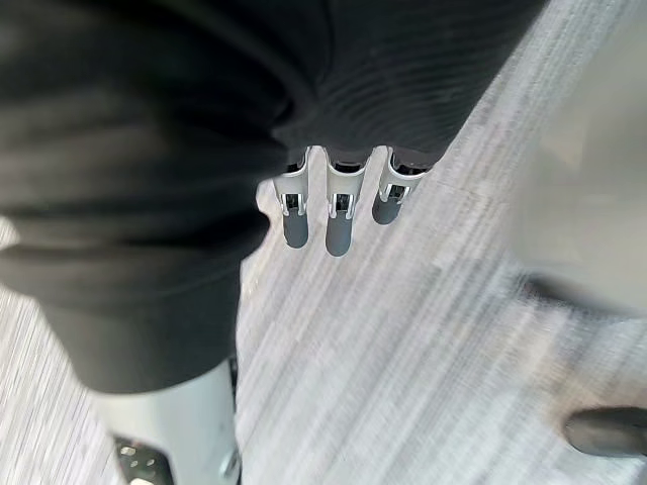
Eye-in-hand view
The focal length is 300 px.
Estimate how far from the lens the point at (311, 396) is. Answer in cm.
64.8 centimeters
The point at (418, 342): less than 30 centimeters from camera?
no
From the point at (456, 450), how far is the point at (461, 337) (cm)?
18.1 centimeters
From the camera, how far is the point at (456, 450) (cm)?
49.4 centimeters
Compute the depth of the point at (393, 328) in camera coordinates. Answer in cm.
57.0 centimeters
For this image, determine the depth of the point at (603, 470). Answer in cm.
39.8 centimeters
